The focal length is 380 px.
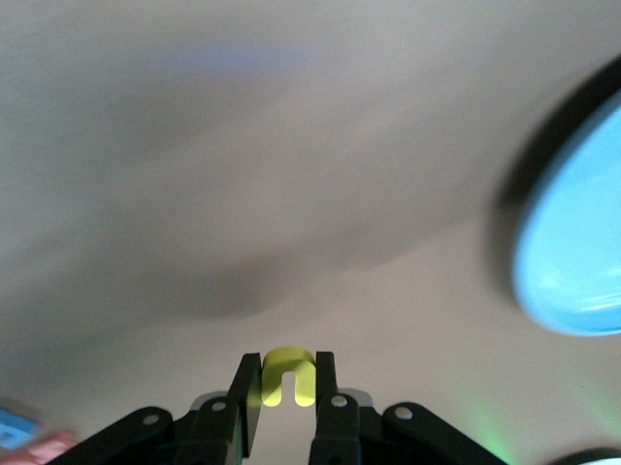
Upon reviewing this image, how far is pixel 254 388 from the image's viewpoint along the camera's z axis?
141 mm

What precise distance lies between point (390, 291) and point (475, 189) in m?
0.080

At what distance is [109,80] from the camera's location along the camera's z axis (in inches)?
5.79

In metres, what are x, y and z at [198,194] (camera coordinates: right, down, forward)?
(-0.055, -0.019, 0.180)

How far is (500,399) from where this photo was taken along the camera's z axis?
33.7 centimetres

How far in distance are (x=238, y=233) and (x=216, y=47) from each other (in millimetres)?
88

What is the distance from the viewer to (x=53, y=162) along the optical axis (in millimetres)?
161

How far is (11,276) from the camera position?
189 mm

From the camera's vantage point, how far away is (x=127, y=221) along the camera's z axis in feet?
0.597

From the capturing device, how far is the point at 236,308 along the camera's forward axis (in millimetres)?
225

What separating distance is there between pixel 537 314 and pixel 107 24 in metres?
0.267

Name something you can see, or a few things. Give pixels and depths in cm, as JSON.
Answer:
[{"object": "small yellow letter", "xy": [273, 382], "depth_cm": 15.2}]

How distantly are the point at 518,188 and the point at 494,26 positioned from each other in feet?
0.288

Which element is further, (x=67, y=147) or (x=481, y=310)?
(x=481, y=310)

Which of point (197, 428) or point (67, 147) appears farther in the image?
point (67, 147)

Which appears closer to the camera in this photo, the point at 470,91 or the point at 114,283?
the point at 470,91

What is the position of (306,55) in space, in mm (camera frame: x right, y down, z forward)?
(-3, -73, 153)

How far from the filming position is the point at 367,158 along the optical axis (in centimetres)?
18.3
